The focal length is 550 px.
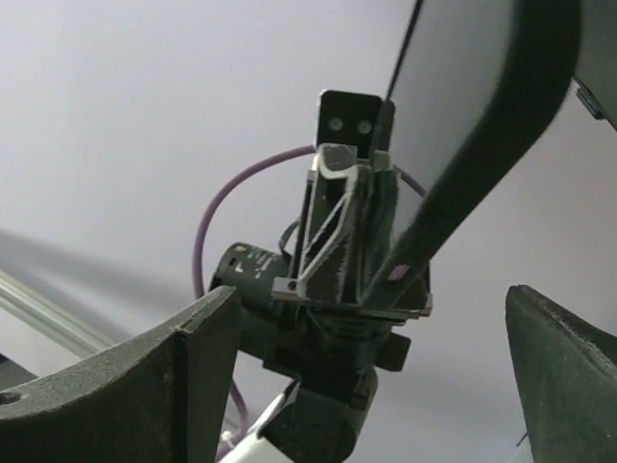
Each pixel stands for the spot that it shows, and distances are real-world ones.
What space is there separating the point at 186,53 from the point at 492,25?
0.664m

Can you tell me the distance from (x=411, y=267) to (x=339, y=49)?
1.738 feet

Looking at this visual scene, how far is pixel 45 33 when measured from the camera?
2.452 ft

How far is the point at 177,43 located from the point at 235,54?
76 mm

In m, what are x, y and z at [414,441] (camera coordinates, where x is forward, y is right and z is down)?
(0.724, 0.145, 0.285)

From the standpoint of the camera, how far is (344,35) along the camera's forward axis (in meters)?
0.629

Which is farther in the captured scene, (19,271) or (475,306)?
(19,271)

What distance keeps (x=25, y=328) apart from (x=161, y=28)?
649 mm

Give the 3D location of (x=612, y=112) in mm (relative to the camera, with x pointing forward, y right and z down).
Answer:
(368, 219, -86)

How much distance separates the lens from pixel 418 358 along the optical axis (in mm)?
694

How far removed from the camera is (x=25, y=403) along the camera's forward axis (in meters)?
0.076

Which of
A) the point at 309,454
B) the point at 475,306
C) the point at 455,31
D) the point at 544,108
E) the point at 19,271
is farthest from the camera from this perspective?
the point at 19,271

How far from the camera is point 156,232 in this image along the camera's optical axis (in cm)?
76.8

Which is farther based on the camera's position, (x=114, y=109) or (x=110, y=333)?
(x=110, y=333)

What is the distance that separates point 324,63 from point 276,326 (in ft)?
1.271

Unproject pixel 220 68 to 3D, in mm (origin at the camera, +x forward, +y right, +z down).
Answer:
(687, -105, -199)

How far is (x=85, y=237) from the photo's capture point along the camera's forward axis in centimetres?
80.3

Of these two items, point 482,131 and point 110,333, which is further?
point 110,333

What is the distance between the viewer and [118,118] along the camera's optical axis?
74.5cm

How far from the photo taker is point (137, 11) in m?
0.702

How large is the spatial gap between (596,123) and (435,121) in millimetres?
535

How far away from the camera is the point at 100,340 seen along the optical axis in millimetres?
811

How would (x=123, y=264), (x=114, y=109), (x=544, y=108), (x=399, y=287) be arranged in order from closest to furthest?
1. (x=544, y=108)
2. (x=399, y=287)
3. (x=114, y=109)
4. (x=123, y=264)
